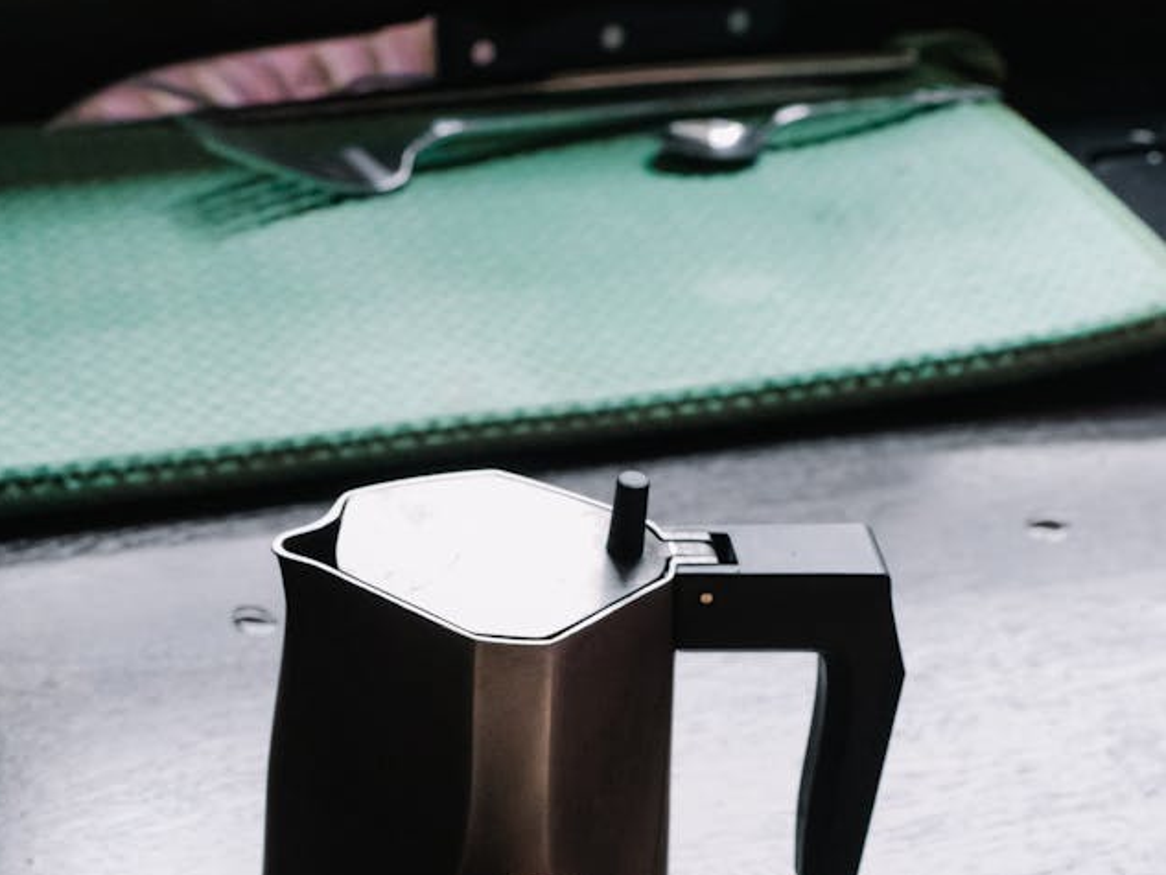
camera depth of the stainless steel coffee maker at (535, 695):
64.3 centimeters
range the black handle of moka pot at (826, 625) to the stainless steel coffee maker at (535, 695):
8.7 centimeters
